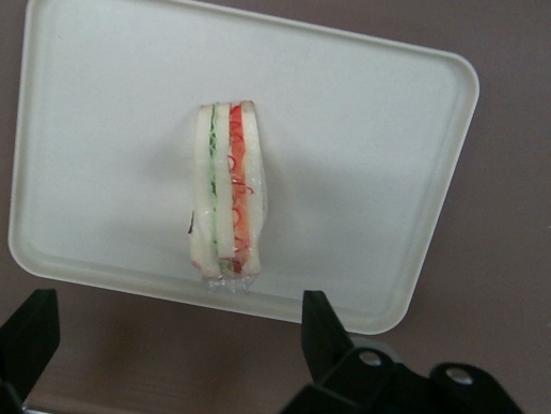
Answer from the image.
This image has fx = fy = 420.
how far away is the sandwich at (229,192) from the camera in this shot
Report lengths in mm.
302 mm
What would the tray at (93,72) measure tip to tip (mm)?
383 mm
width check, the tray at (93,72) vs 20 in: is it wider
no
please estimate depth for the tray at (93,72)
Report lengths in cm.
35.1 cm
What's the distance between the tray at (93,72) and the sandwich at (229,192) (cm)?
15.8 cm
